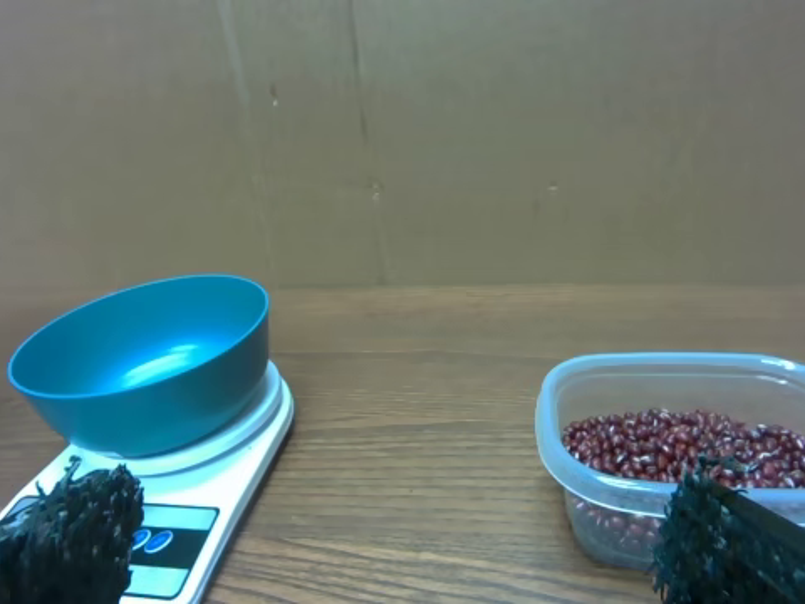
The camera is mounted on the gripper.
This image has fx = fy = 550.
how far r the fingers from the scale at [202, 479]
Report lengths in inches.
11.5
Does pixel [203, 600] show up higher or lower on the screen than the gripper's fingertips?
lower
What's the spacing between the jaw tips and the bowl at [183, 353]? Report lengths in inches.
15.6
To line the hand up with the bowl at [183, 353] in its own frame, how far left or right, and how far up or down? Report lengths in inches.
left by 7.3 / down by 6.1
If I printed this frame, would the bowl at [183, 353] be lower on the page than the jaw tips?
no
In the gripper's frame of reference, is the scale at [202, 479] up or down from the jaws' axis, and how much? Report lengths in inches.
down by 6.9
